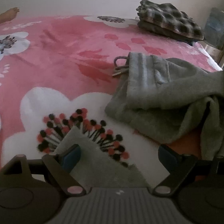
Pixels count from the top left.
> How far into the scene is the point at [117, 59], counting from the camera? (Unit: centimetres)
34.4 centimetres, roughly.
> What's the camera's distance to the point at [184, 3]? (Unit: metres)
I'd say 1.041 metres.
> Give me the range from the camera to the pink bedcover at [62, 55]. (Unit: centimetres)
32.7 centimetres, roughly.
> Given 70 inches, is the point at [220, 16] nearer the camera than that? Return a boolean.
True
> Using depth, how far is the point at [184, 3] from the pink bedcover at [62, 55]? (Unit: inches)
I'd say 56.3 inches.
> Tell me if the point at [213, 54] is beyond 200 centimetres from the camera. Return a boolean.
False
